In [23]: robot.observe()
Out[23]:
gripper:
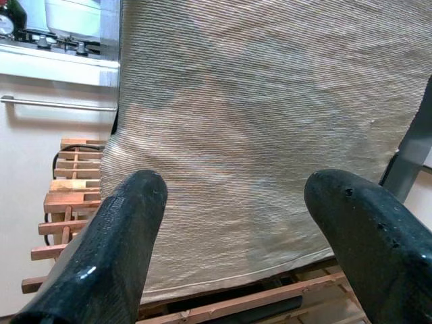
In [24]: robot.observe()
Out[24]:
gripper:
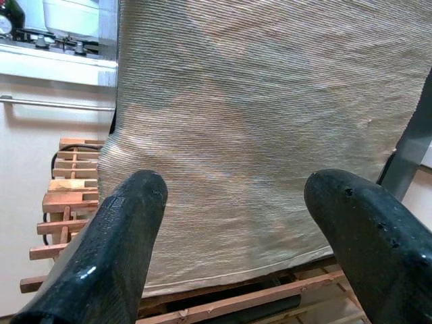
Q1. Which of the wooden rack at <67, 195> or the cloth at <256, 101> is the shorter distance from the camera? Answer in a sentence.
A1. I'd say the cloth.

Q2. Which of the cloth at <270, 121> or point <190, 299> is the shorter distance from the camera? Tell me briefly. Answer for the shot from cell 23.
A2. Looks like the cloth at <270, 121>.

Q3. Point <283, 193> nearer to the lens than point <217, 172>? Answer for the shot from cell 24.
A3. Nope

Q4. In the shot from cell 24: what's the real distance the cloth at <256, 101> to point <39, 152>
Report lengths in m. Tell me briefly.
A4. Straight line: 0.571 m.

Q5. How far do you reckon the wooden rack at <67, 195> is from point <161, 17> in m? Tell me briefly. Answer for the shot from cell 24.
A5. About 0.328 m, straight-line.

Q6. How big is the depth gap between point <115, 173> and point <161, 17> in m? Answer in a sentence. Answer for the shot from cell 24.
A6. I'd say 0.032 m.

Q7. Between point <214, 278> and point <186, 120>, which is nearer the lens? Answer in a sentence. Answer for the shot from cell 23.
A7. Point <186, 120> is closer.

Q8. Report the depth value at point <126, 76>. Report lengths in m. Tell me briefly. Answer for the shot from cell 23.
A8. Around 0.184 m.

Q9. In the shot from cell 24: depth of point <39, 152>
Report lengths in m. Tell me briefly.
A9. 0.595 m, roughly.

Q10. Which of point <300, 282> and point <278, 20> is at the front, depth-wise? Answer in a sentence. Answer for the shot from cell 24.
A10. Pretty sure it's point <278, 20>.

